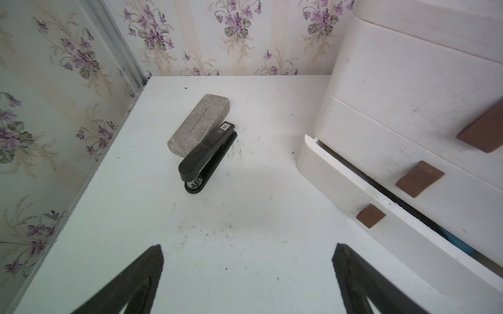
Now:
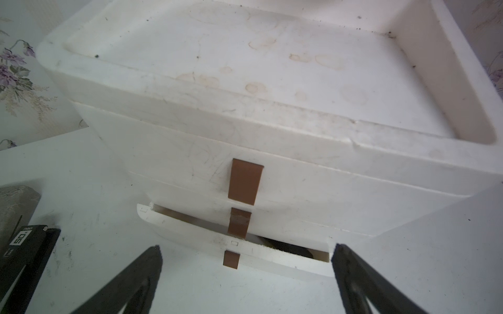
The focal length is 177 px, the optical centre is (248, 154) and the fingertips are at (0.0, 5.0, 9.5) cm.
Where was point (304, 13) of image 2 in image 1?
out of view
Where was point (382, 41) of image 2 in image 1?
out of view
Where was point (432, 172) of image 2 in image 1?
out of view
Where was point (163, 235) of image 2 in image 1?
[305, 170]
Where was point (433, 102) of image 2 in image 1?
out of view
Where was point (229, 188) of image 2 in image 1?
[459, 132]
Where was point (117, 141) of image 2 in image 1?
[363, 64]
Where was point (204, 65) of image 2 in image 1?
out of view
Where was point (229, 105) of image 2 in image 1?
out of view
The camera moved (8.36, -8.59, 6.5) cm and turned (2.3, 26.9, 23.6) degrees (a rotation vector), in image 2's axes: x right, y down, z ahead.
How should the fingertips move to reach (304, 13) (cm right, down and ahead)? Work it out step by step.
Match in image 1: out of view, so can't triangulate
Depth by eye ≈ 17.6 cm
Right of the camera ≈ 5.6 cm
Down from the camera ≈ -13.2 cm
Offset = (right, down, depth) − fingertips = (5.6, -13.2, 17.6) − (0.0, 5.0, 9.5) = (5.6, -18.2, 8.1) cm
If I closed now, would that point be between the fingertips? no
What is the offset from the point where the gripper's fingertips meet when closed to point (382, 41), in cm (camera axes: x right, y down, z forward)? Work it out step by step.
Match in image 1: out of view, so can't triangulate
Depth by eye ≈ 16.8 cm
Right of the camera ≈ 12.7 cm
Down from the camera ≈ -10.1 cm
Offset = (right, down, depth) − fingertips = (12.7, -10.1, 16.8) − (0.0, 5.0, 9.5) = (12.7, -15.1, 7.3) cm
If I closed now, would that point be between the fingertips? no
